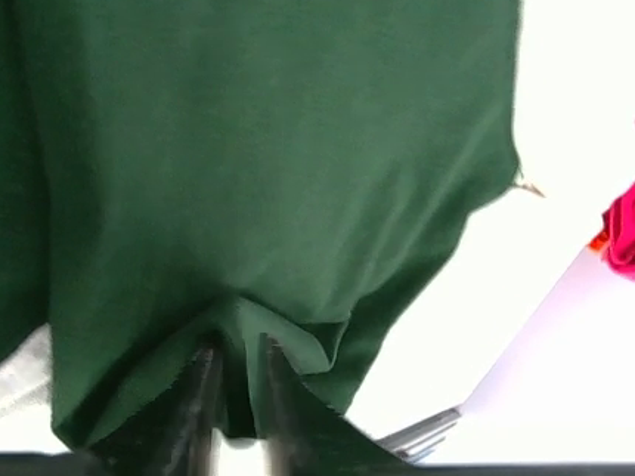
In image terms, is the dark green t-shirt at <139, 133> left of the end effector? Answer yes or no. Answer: Yes
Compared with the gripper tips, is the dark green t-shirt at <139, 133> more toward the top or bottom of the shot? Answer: Top
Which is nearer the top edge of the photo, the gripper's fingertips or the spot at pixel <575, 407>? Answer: The gripper's fingertips
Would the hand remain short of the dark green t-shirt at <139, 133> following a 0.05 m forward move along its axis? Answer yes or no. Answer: No
